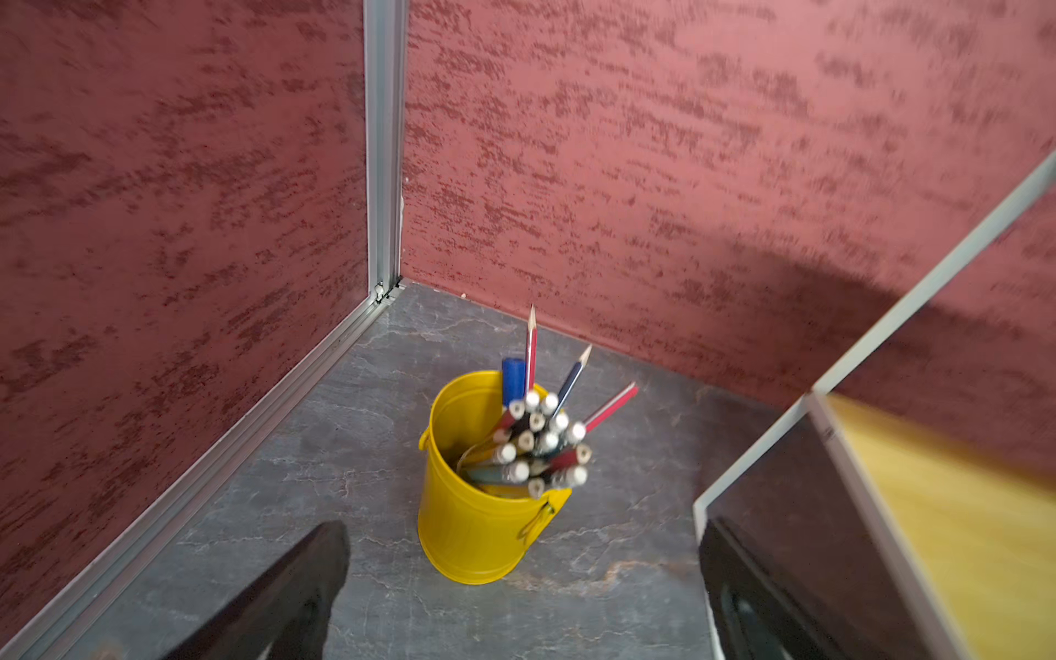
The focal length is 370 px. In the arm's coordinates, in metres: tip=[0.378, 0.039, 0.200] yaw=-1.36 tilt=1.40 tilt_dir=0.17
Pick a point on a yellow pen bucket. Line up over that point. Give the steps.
Yellow pen bucket: pixel (480, 514)
Going straight down, the gripper lands: below the image
Error right in the image ≈ 0.000 m
Error up in the image ≈ 0.066 m
Image right, in the arm's axes = (cos(yaw), sin(yaw)) = (cos(-1.36), sin(-1.36)) = (0.209, -0.978)
Image up, in the arm's axes = (-sin(yaw), cos(yaw)) = (0.978, 0.209)
Move = error right × image right + error up × image up = 0.000 × (0.209, -0.978) + 0.066 × (0.978, 0.209) = (0.065, 0.014) m
Target = tip + move = (0.378, 0.039) + (0.065, 0.014) = (0.443, 0.053) m
Length of the move = √(0.065² + 0.014²) = 0.066 m
Lined up to begin with (within 0.02 m)? 0.066 ≥ 0.02, so no
